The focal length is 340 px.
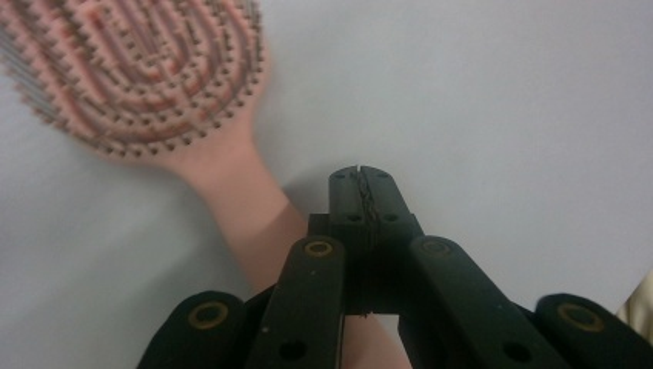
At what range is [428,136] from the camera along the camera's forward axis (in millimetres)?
131

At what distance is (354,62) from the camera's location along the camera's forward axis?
13.1cm

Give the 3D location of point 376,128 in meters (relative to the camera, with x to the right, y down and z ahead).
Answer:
(0.019, -0.022, 0.129)

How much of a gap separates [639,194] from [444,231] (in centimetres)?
9.1

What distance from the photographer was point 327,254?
2.71 inches

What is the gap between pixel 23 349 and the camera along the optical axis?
0.102m

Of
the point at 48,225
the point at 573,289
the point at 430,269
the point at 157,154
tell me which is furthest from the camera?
the point at 573,289

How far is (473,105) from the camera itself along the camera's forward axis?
0.136 meters

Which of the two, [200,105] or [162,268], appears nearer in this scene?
[200,105]

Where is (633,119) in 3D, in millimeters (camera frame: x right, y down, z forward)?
(135, -29, 146)

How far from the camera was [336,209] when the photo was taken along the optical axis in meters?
0.081

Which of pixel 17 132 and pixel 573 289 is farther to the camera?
pixel 573 289

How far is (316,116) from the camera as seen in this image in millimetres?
126

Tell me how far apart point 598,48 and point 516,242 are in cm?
9.8

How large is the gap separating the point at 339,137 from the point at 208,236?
2.31 inches

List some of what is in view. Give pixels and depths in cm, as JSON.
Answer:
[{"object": "brush handle", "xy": [254, 223], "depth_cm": 9.2}]

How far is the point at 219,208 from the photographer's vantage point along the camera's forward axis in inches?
3.55
